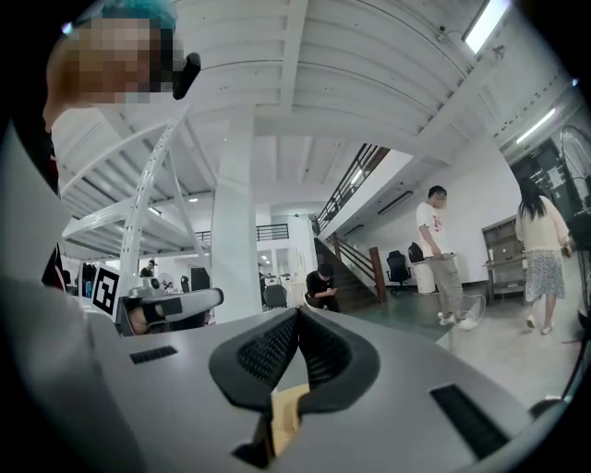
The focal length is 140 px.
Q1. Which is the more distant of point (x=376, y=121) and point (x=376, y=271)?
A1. point (x=376, y=271)

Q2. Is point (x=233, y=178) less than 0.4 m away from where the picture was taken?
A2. no

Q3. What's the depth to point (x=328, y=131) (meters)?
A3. 1.36 m

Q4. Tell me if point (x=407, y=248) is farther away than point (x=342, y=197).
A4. no

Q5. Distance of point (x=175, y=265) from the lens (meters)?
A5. 4.42 m

